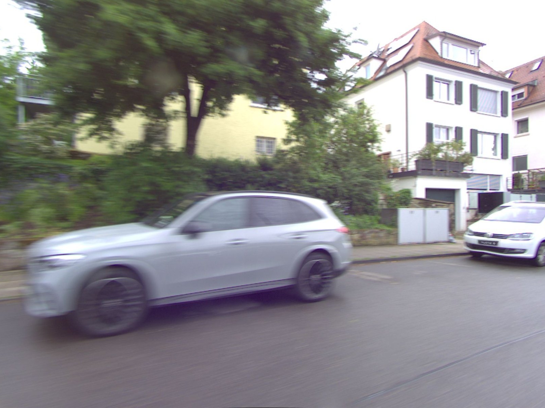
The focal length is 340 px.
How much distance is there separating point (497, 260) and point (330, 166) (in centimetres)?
731

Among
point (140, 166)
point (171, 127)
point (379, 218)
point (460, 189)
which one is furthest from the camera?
point (460, 189)

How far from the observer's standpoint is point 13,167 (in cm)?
883

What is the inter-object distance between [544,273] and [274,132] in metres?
12.7

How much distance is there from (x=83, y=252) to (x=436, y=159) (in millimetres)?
17628

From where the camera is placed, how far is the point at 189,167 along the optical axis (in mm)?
8701

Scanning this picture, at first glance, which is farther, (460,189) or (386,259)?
(460,189)

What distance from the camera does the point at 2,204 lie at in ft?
25.1

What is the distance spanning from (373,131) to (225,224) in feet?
44.6

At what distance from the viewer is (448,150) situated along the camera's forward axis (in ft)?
58.7

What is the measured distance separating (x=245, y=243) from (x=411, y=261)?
17.7 feet

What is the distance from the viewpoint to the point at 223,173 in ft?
38.0

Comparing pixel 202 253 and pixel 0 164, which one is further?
pixel 0 164

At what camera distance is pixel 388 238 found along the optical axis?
1180 centimetres

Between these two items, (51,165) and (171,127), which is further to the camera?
(171,127)

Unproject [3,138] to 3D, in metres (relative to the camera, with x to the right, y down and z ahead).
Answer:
(-8.06, -1.88, 9.93)

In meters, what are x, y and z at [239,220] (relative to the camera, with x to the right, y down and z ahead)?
(-0.45, 0.22, 4.58)

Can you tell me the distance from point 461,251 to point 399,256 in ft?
7.73

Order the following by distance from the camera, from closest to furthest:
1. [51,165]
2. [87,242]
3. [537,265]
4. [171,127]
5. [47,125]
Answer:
[87,242], [537,265], [51,165], [47,125], [171,127]

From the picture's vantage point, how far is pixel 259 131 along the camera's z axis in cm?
1711

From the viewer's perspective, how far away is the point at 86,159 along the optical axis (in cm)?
991

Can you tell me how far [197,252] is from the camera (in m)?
4.15

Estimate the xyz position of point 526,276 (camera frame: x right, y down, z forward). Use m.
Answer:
(5.20, 1.42, 6.96)
